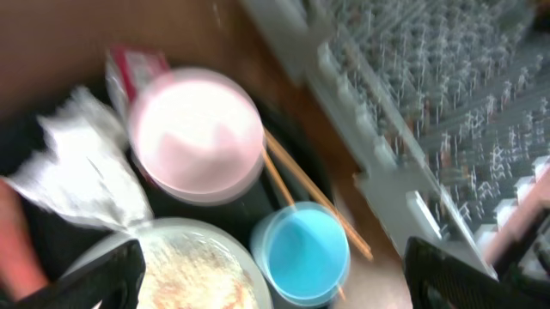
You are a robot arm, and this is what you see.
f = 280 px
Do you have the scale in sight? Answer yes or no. No.
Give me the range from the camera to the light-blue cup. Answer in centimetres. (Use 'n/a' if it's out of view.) About 26.7 cm.
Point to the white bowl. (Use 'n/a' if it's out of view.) <197, 133>
